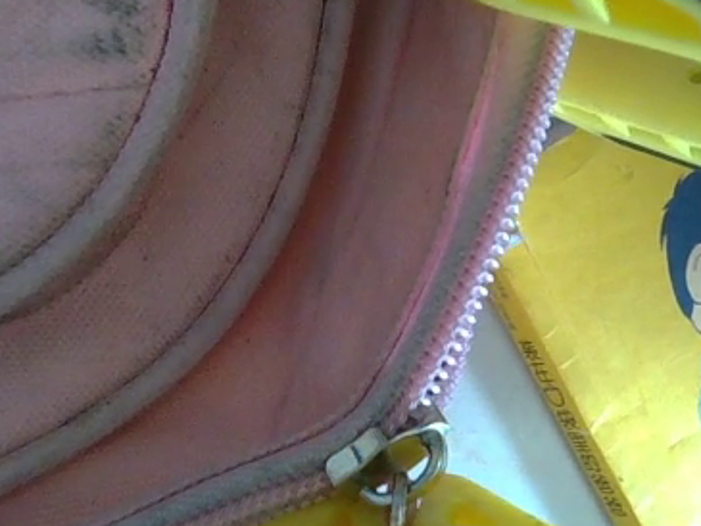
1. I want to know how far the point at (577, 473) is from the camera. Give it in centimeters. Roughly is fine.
20
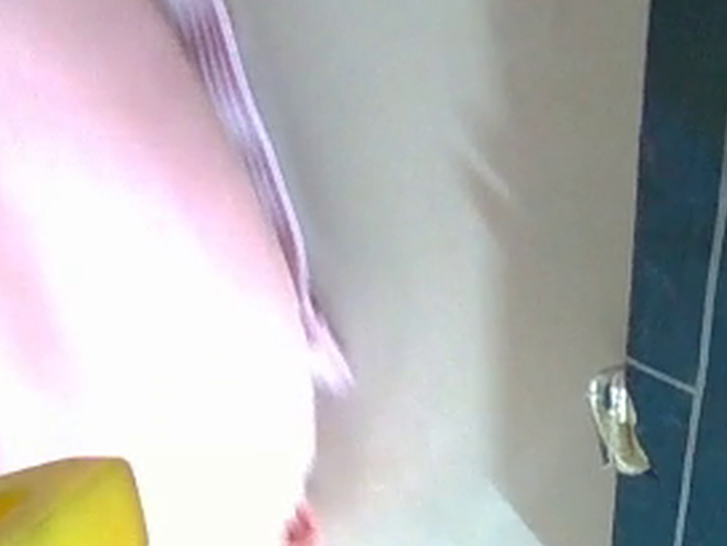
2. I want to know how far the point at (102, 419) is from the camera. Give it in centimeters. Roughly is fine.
13
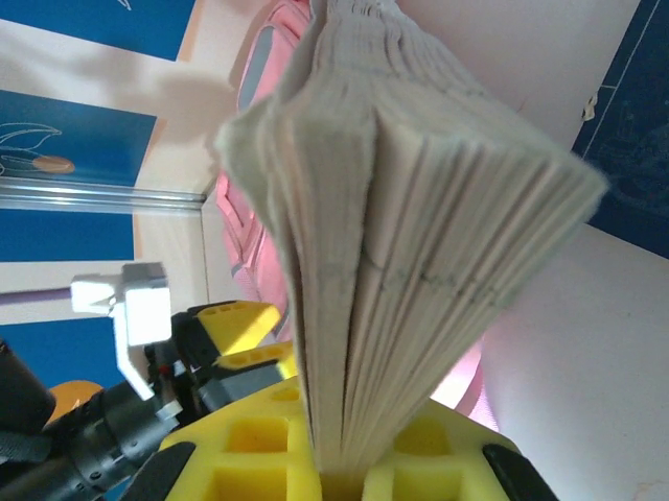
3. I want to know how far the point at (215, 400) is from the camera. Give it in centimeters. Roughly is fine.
23
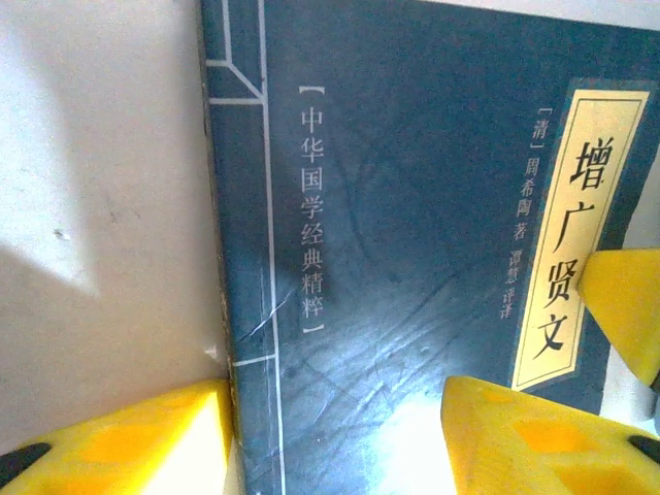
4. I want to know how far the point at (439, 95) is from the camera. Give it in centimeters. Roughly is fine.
8
